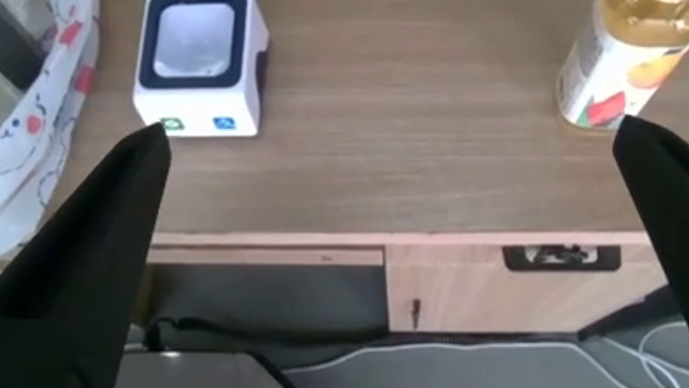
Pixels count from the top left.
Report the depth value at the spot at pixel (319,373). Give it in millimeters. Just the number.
1129
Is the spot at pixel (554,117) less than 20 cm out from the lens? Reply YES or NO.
NO
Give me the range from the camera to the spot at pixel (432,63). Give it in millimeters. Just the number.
514
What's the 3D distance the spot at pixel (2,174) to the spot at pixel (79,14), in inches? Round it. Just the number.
6
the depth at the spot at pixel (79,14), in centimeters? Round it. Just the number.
48
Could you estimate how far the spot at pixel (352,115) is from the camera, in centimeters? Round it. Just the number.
50
